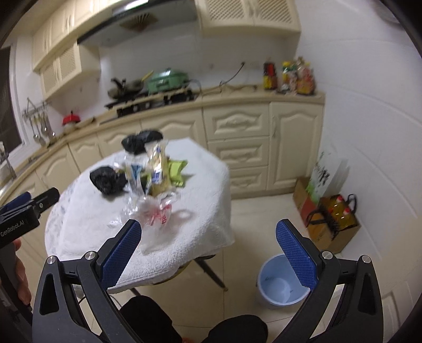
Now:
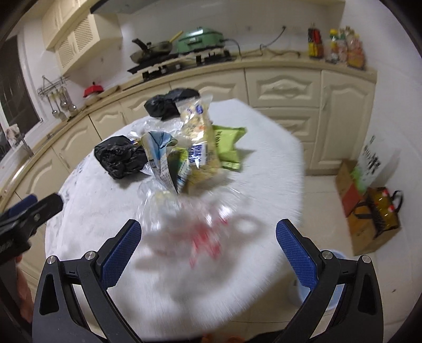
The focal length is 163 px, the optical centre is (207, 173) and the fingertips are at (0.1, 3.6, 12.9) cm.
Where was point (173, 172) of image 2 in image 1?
[143, 186]
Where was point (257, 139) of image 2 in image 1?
[197, 167]
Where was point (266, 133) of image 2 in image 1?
[205, 162]
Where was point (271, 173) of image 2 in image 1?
[203, 186]
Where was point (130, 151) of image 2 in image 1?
[115, 176]
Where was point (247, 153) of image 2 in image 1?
[189, 176]
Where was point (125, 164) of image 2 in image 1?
[112, 184]
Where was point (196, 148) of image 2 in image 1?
[156, 174]
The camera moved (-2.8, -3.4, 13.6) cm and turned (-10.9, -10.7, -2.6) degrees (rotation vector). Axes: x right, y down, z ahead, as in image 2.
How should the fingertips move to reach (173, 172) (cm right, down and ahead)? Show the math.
Same point in image 1: (143, 186)
Lens distortion: too large to triangulate
Depth by eye ≈ 18.2 cm
Right of the camera = (x - centre x) * depth / focal length = (173 - 207) * 18.2 / 163 = -3.8 cm
Down from the camera = (y - centre y) * depth / focal length = (172 - 173) * 18.2 / 163 = -0.1 cm
From the fingertips = (right, down, depth) - fingertips = (-3.8, -0.1, 18.2) - (0.1, 3.6, 12.9) = (-3.9, -3.7, 5.3) cm
Is that point where the fingertips would close? no
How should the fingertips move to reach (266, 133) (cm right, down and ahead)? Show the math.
Same point in image 1: (205, 162)
Lens distortion: too large to triangulate
Depth by eye ≈ 25.8 cm
Right of the camera ≈ 10.1 cm
Down from the camera ≈ -6.8 cm
From the fingertips = (right, down, depth) - fingertips = (10.1, -6.8, 25.8) - (0.1, 3.6, 12.9) = (10.0, -10.4, 12.9) cm
Is that point where the fingertips would close? no
